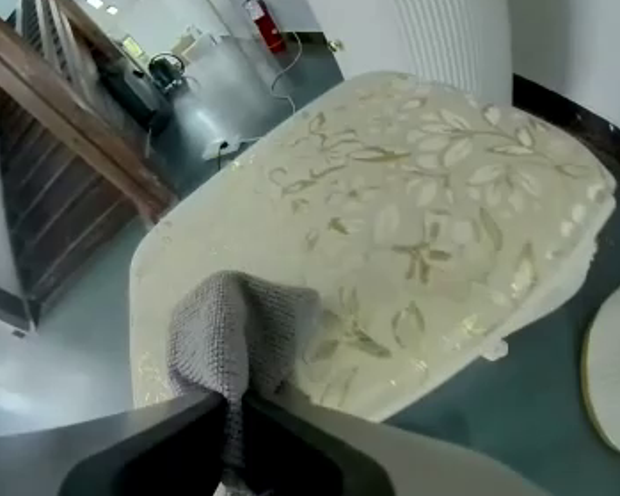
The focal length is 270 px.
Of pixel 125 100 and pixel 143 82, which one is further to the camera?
pixel 143 82

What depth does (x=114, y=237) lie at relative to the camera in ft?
4.00

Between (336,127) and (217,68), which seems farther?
(217,68)

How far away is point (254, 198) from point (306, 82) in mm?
1400

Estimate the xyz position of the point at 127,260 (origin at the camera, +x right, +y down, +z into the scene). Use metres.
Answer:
(-0.837, 0.057, 1.044)

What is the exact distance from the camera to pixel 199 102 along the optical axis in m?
1.94

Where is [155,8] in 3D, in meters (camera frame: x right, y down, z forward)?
(-2.312, -4.146, 3.109)

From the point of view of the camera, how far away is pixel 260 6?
1.54 meters

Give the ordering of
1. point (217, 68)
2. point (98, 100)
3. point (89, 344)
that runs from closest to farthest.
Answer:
point (89, 344) < point (98, 100) < point (217, 68)

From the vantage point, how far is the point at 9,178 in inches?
48.52

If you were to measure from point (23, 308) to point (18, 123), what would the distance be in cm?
164.8

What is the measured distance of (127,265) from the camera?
1.02 metres

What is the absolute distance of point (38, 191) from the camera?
1.18 meters

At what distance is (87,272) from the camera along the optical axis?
113.4 centimetres

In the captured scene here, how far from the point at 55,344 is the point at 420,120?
1.65m

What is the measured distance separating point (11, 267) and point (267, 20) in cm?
260.3

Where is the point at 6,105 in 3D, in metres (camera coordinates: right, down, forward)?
(-2.831, -1.478, 1.353)

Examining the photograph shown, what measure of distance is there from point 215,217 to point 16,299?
2.01 m

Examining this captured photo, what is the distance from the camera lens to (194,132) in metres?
1.58

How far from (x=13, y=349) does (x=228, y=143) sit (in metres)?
2.07

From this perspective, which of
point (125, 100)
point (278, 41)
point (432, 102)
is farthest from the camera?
point (278, 41)

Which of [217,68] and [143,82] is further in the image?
[217,68]

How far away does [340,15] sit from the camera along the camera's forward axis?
1.360 feet
